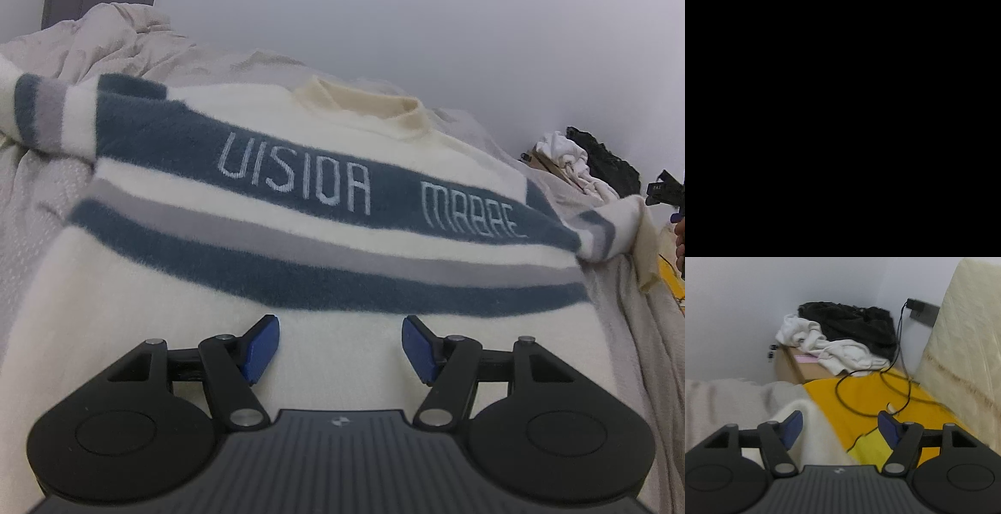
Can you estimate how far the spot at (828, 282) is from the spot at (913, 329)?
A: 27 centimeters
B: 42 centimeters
B
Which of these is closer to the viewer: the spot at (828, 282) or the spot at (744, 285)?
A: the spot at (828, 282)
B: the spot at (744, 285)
B
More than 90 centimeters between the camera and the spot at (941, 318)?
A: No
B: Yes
A
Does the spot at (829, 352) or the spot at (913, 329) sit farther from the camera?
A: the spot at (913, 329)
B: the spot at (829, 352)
A
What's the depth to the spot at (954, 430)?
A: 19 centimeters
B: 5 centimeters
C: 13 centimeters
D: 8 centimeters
D
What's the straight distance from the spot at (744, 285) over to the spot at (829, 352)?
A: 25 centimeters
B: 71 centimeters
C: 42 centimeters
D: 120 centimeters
C
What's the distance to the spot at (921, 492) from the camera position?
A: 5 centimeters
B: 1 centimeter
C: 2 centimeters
A
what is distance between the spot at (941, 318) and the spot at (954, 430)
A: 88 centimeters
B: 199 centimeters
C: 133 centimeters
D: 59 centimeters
D
